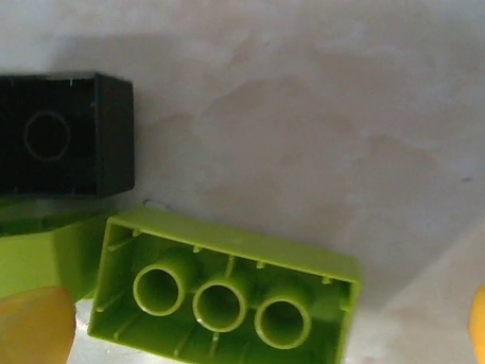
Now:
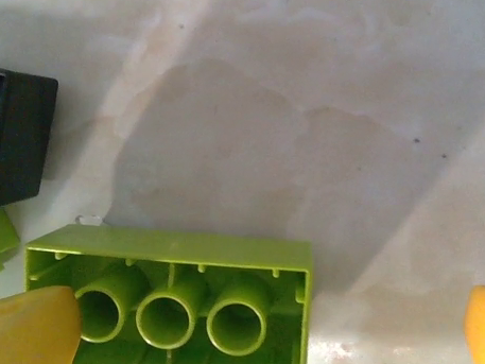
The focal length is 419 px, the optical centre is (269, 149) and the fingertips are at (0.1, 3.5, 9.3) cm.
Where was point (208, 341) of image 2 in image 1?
[254, 331]
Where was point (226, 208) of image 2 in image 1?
[281, 213]
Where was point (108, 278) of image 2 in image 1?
[173, 261]
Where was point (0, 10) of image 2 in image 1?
[108, 7]
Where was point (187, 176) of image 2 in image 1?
[250, 179]
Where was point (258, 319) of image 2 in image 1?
[301, 320]
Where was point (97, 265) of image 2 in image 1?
[164, 248]
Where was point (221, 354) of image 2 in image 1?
[262, 345]
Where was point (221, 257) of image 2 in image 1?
[279, 258]
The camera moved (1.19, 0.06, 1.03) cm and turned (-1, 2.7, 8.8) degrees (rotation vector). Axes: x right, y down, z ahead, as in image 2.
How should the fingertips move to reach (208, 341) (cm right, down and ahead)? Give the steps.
Match in image 1: (254, 331)
Lens distortion: small
Without the rotation = (254, 331) rotated by (1, -2.7, -8.8) degrees = (262, 324)
Shift in x = 262 - 208 = 54 px
Pixels from centre = 262 - 269 = -7 px
Depth = (focal length · move right - pixels from centre · move ahead) / shift = (419 · 1.19 - (-7) · 1.03) / 54 = (498.61 - (-7.21)) / 54 = 505.82 / 54 = 9.4 cm
Right of the camera = (x - centre x) · depth / focal length = (208 - 269) · 9.4 / 419 = -1.4 cm
Down from the camera = (y - centre y) · depth / focal length = (341 - 149) · 9.4 / 419 = 4.3 cm
From the fingertips = (right, down, depth) - fingertips = (-1.4, 4.3, 9.4) - (0.1, 3.5, 9.3) = (-1.5, 0.8, 0.1) cm
Between the fingers? yes
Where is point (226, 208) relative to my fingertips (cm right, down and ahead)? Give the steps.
Match in image 1: (281, 213)
Lens distortion: small
Without the rotation = (281, 213) rotated by (1, -2.7, -8.8) degrees = (270, 204)
Shift in x = 270 - 226 = 44 px
Pixels from centre = 270 - 269 = 1 px
Depth = (focal length · move right - pixels from centre · move ahead) / shift = (419 · 1.19 - 1 · 1.03) / 44 = (498.61 - 1.03) / 44 = 497.58 / 44 = 11.3 cm
Right of the camera = (x - centre x) · depth / focal length = (226 - 269) · 11.3 / 419 = -1.2 cm
Down from the camera = (y - centre y) · depth / focal length = (208 - 149) · 11.3 / 419 = 1.6 cm
From the fingertips = (right, down, depth) - fingertips = (-1.2, 1.6, 11.3) - (0.1, 3.5, 9.3) = (-1.3, -1.9, 2.0) cm
Between the fingers? no
